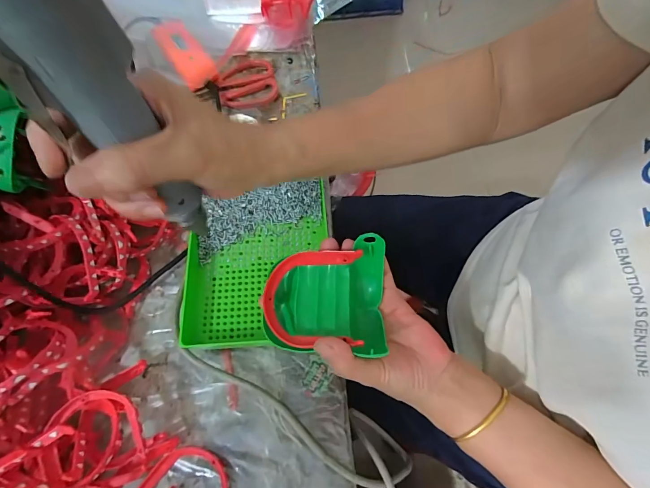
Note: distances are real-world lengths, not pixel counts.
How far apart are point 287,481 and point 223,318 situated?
16.1cm

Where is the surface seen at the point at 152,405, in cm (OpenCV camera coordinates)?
(-16.9, 15.8, 33.9)

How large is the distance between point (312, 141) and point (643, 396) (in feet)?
0.785

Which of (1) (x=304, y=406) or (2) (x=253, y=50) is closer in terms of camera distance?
(1) (x=304, y=406)

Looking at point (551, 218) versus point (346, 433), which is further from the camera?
point (346, 433)

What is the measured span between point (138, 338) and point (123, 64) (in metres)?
0.299

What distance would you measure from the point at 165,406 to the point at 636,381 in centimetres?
36.7

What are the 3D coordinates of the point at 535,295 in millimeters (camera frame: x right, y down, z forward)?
(173, 43, 286)

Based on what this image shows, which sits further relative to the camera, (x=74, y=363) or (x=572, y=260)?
(x=74, y=363)

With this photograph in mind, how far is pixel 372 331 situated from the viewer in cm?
29.1

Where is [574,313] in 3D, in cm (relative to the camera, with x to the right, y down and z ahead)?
(16.6, 4.6, 23.0)

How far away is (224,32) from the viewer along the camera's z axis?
0.556m

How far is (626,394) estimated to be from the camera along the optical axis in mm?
189

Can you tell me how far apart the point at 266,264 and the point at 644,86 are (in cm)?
33.6

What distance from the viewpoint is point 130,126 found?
0.555 ft

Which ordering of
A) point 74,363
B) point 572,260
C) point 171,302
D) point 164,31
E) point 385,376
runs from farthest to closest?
point 164,31 → point 171,302 → point 74,363 → point 385,376 → point 572,260

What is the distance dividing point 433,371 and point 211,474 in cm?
21.9

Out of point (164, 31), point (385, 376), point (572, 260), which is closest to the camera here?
point (572, 260)

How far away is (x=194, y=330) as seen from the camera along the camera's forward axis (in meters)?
0.354

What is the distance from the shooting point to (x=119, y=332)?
1.176 feet

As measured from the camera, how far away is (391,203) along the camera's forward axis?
51.7cm

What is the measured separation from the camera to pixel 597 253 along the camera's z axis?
211mm

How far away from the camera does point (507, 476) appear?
0.257 metres
